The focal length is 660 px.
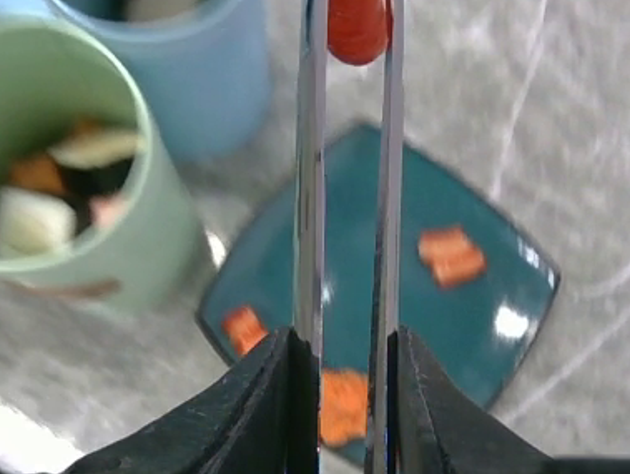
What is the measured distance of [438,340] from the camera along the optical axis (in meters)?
0.404

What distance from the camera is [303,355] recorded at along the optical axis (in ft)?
0.453

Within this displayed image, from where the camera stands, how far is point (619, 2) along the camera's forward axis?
0.484 metres

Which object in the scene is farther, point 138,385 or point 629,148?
point 629,148

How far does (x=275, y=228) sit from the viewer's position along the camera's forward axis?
40.9cm

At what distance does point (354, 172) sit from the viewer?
0.420 metres

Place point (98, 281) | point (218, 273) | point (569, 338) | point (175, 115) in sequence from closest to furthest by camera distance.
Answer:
point (98, 281), point (175, 115), point (218, 273), point (569, 338)

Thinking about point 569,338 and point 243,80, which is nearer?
point 243,80

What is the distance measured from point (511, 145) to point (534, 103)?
0.123 feet

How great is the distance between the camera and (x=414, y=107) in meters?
0.455

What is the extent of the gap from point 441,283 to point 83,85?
0.231 m

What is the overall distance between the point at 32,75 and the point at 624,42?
0.402 m

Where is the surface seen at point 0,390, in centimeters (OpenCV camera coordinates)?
(-18.6, 9.1, 39.8)

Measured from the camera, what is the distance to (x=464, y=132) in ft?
1.485

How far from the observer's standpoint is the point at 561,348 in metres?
0.423

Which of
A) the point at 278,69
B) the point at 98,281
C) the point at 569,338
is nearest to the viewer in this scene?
the point at 98,281

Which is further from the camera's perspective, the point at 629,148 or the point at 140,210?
the point at 629,148

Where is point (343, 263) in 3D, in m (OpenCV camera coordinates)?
(0.018, 0.017, 0.411)

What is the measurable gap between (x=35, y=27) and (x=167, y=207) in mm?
94

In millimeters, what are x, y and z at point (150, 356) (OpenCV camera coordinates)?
(-100, 74, 407)

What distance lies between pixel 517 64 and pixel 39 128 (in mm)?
319

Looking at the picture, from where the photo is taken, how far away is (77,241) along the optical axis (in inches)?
13.06

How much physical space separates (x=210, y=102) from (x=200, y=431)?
0.295m
